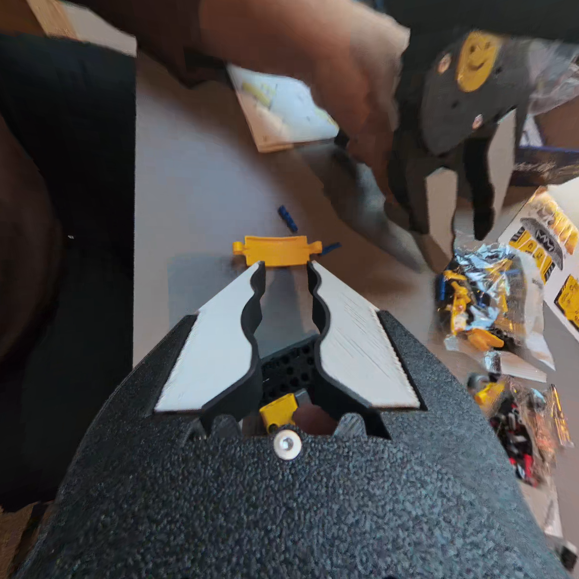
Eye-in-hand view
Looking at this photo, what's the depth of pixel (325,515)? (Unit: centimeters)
roughly 4.2 cm
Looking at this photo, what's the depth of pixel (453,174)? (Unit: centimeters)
roughly 15.3 cm
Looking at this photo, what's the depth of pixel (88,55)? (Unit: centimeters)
roughly 29.0 cm
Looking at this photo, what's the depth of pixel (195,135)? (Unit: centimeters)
roughly 20.2 cm
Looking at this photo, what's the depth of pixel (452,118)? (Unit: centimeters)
roughly 12.9 cm
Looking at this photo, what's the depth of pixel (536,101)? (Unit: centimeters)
roughly 21.0 cm
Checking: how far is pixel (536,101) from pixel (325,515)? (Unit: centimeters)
roughly 33.5 cm
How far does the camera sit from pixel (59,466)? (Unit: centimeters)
roughly 21.1 cm
